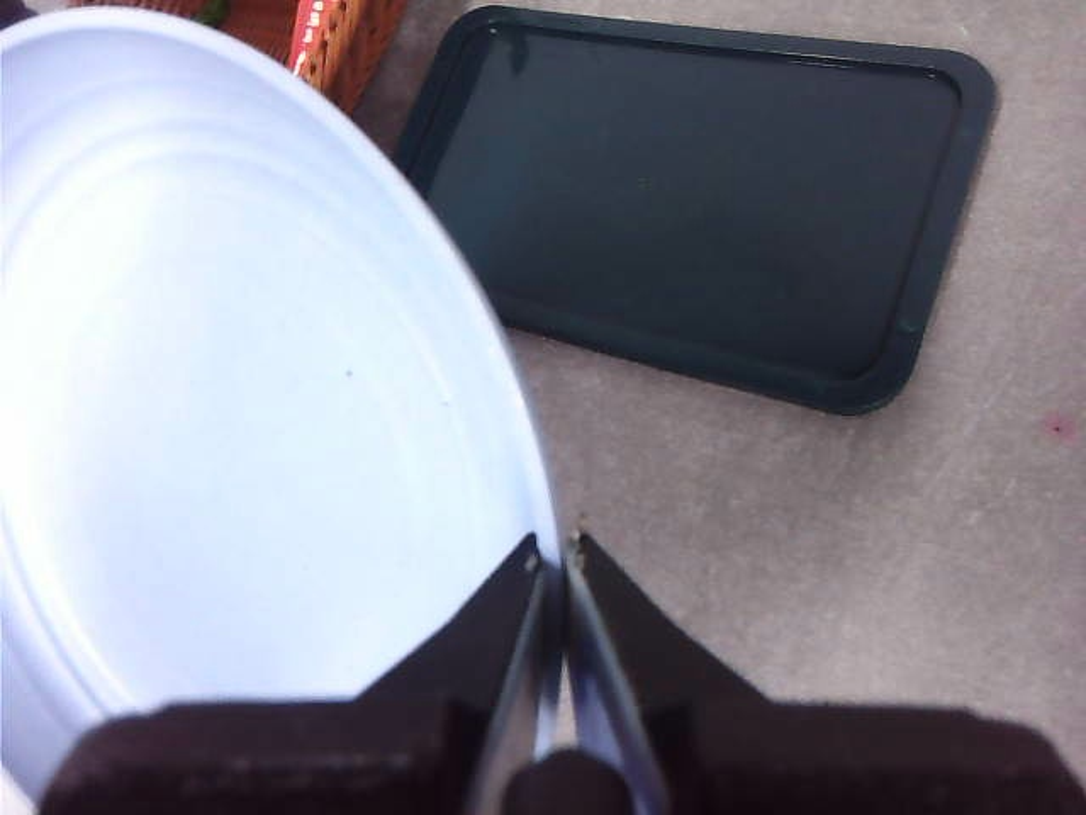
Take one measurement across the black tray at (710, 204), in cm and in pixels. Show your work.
Physical span ≈ 26.9 cm
Edge pixels: (416, 107), (950, 246)
Apparent span = √((950 - 416)² + (246 - 107)²) = 552 px
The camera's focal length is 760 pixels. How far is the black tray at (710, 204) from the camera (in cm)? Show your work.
Depth = focal length × physical span / apparent span = 760 × 26.9 / 552 = 37.0 cm
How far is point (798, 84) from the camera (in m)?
0.347
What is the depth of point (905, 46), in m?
0.333
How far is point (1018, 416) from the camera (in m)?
0.287
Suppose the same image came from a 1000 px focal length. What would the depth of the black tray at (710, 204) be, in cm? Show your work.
Depth = focal length × physical span / apparent span = 1000 × 26.9 / 552 = 48.7 cm
